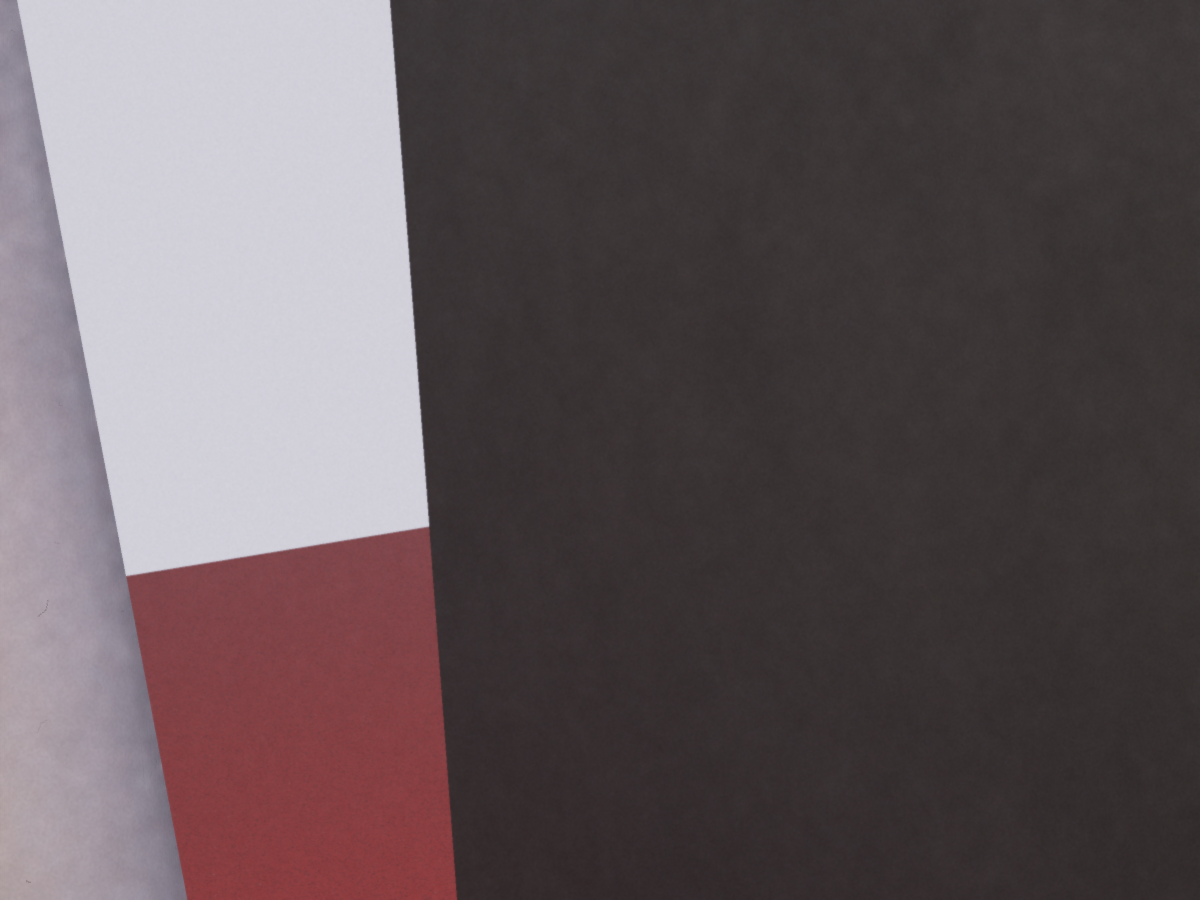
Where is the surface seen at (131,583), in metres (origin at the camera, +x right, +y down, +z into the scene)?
(-0.952, 0.271, 5.293)

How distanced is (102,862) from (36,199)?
124 millimetres

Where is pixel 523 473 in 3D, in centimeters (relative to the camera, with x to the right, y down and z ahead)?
(-2.9, 0.9, 100.0)

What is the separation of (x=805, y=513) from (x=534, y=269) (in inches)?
7.70

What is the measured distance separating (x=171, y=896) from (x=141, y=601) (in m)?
4.706

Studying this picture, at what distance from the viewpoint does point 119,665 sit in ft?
1.617

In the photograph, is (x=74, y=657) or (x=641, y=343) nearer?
(x=74, y=657)

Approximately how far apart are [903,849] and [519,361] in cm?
28.0

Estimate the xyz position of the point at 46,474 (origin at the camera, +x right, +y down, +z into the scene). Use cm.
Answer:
(-10.2, 0.5, 48.1)

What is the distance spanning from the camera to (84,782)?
1.586 ft

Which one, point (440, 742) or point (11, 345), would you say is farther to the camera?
point (440, 742)

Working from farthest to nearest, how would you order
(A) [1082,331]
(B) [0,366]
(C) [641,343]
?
(C) [641,343] > (A) [1082,331] > (B) [0,366]

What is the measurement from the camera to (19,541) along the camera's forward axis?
0.477 meters

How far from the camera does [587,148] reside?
91.5cm

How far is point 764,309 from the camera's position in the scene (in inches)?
32.32

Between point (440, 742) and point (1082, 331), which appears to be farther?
point (440, 742)

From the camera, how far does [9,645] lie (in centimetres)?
47.6

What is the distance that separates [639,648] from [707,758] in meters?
0.055

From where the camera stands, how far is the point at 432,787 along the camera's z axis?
3.833 meters

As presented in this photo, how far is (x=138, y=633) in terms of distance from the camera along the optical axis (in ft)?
15.986

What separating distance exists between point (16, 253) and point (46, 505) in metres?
0.047

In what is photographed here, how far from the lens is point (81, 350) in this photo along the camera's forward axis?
49.9cm

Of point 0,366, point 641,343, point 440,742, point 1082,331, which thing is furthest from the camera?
point 440,742
